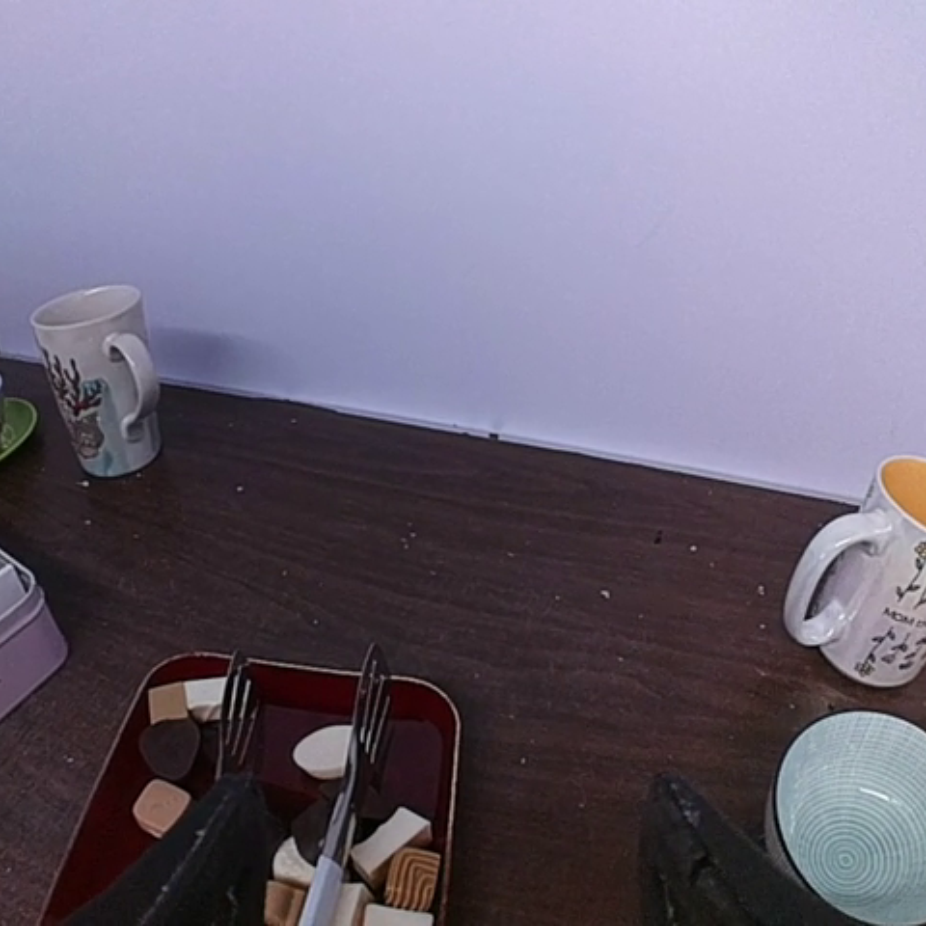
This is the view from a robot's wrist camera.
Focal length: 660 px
Lateral avoidance of the orange-lined mug: which direction should the gripper move? -> Left.
Is the ribbed bowl seen at (874, 818) at a distance of at most 8.4 inches from the gripper's fingertips, in a straight line? -> No.
To reach the dark red tray seen at (307, 699), does the ribbed bowl seen at (874, 818) need to go left or right, judging by the image? -> Left.
Answer down or up: on screen, which way is the ribbed bowl seen at (874, 818) from the orange-lined mug? -> Down.
